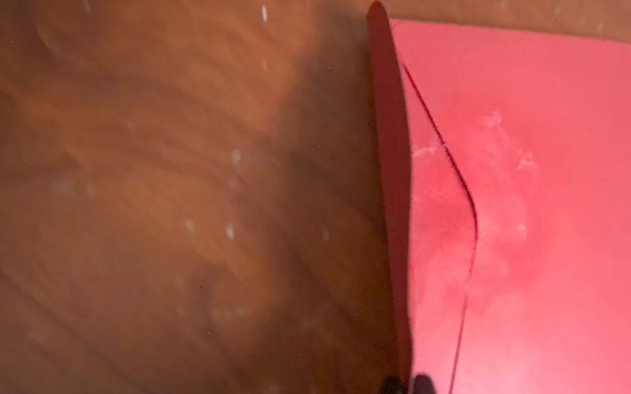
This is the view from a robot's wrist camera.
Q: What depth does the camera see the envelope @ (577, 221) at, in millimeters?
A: About 123 millimeters from the camera.
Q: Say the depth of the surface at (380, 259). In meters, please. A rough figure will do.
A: Somewhere near 0.12 meters.
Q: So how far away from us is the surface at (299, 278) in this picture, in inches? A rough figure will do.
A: It's roughly 5 inches from the lens.
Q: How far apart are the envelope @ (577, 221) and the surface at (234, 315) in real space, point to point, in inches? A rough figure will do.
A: roughly 4 inches
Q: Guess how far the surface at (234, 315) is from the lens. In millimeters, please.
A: The camera is 118 millimeters from the surface at (234, 315).
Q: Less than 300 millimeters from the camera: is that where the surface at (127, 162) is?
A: yes
